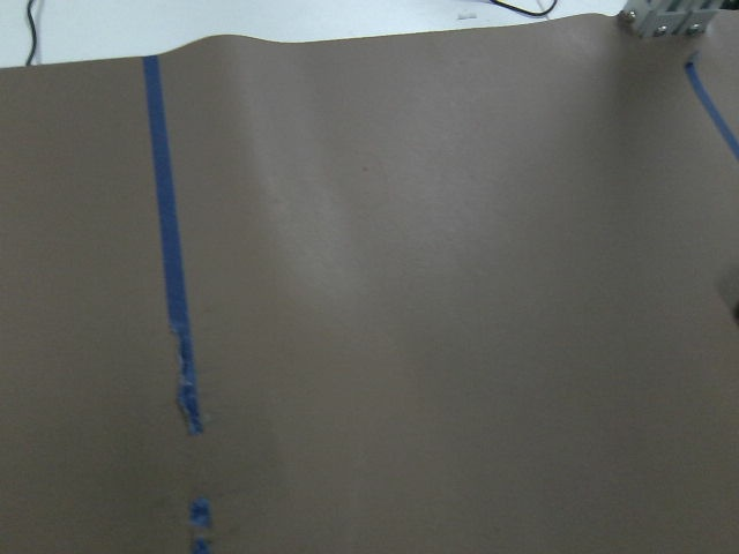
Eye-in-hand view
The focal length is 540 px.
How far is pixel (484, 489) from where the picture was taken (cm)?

27 centimeters.

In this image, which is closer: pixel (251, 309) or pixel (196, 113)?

Pixel (251, 309).

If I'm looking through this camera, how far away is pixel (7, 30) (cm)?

49 centimeters.

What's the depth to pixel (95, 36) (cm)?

50 centimeters.

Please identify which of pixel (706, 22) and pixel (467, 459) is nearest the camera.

Pixel (467, 459).

